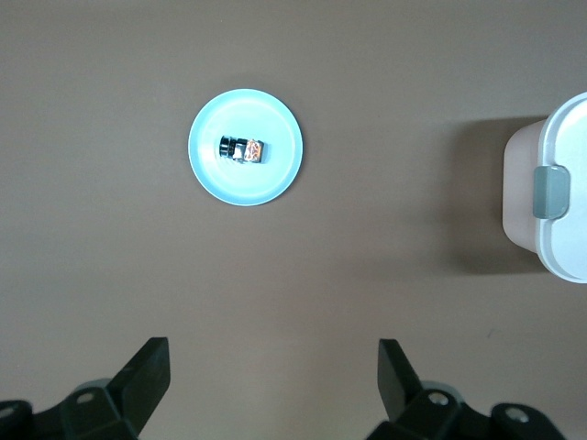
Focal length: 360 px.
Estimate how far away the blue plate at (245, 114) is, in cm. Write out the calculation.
Actual size ≈ 18.5 cm
Edges: (245, 89), (245, 205)
Apparent size = 205 - 89 = 116 px
Distance = focal length * actual size / apparent size = 360 * 18.5 / 116 = 57.4 cm
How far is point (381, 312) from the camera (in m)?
0.62
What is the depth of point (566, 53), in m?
0.55
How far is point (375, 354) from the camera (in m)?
0.63
